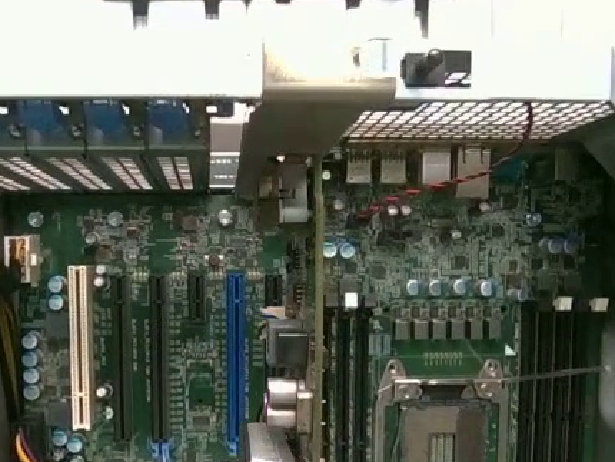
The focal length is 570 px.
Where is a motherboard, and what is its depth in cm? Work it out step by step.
Position in the image: (155, 295)
Edges: (24, 336), (587, 349)
Size in pixels = √((587 - 24)² + (349 - 336)²) = 563 px
Actual size ≈ 30.9 cm
Distance from the camera = focal length · actual size / size in pixels = 570 · 30.9 / 563 = 31.3 cm
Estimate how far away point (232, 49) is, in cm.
15.0
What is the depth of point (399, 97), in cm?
15.5
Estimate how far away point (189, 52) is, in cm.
14.9
